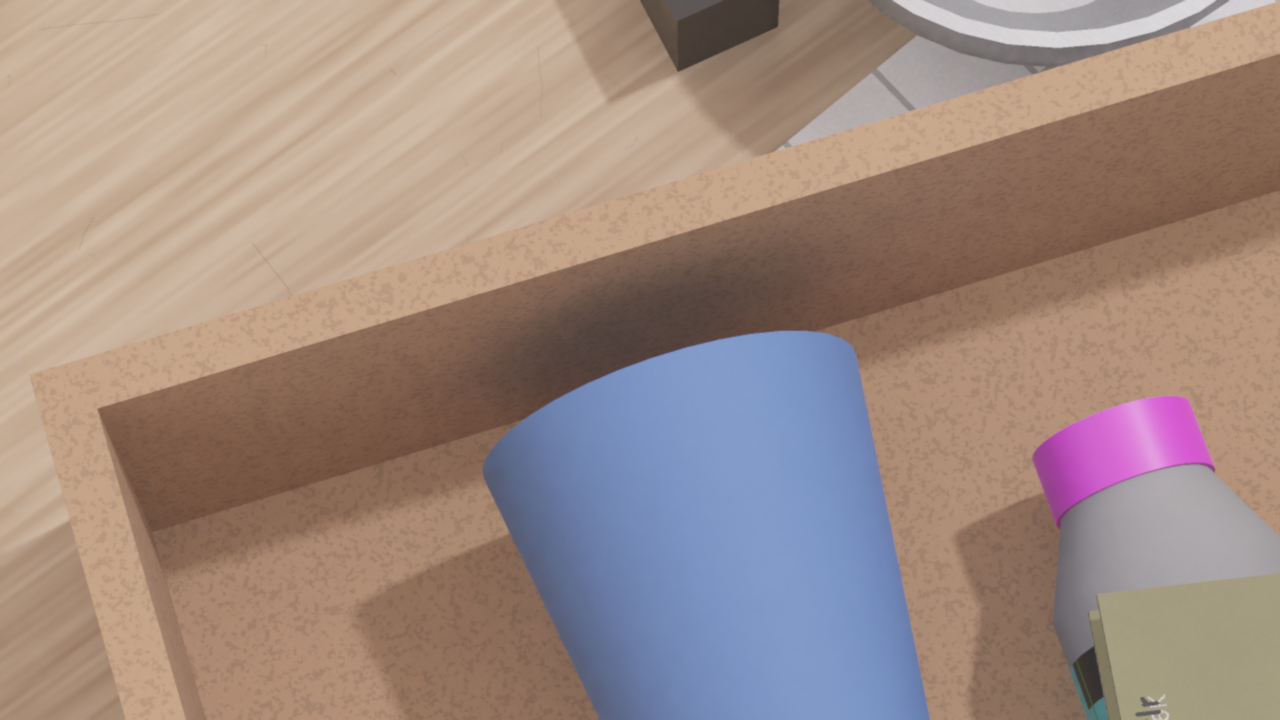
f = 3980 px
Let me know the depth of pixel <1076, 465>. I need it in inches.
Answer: 27.6 in
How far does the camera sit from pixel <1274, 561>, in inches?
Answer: 27.2 in
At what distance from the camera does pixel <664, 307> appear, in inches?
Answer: 27.8 in
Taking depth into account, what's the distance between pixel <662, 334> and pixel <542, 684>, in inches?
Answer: 2.6 in
